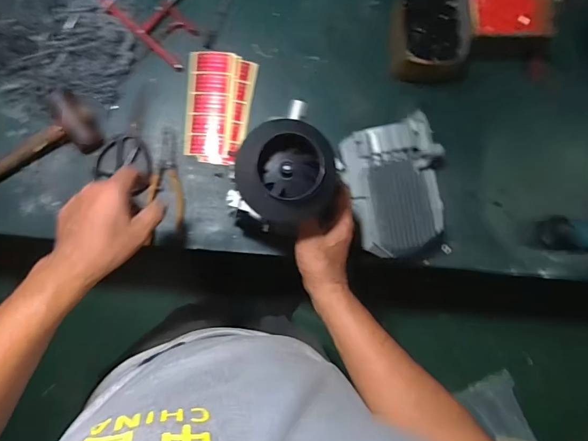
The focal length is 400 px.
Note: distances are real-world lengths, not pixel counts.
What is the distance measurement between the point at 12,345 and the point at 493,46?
2.900 feet

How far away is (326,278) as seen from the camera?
1.579 feet

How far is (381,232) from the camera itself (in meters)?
0.639

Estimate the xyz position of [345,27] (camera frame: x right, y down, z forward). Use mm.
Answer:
(94, -366, 752)

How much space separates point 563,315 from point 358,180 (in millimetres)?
1251

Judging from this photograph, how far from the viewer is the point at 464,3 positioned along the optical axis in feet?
2.249

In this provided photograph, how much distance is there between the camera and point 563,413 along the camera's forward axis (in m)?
1.558

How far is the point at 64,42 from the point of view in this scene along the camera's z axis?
2.172 feet

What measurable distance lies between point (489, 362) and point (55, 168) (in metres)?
1.502

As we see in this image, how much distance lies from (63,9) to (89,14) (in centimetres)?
4.3

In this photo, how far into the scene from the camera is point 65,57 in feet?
2.178

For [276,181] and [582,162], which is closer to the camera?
[276,181]

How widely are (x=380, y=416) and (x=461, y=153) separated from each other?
53.8cm

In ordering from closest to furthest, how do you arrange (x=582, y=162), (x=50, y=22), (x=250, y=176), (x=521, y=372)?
(x=250, y=176) → (x=50, y=22) → (x=582, y=162) → (x=521, y=372)

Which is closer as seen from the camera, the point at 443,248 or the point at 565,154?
the point at 443,248

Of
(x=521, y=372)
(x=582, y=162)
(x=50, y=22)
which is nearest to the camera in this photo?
(x=50, y=22)

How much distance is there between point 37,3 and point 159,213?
1.586 feet

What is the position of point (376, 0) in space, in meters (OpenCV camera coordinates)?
(0.153, -0.421, 0.761)

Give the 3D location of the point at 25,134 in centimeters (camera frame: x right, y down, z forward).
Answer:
(-48.3, -15.6, 68.4)

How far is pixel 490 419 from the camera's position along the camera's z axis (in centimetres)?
147.2

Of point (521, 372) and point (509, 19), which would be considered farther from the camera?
point (521, 372)

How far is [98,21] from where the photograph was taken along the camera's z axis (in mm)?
673

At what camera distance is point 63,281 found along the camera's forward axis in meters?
0.366
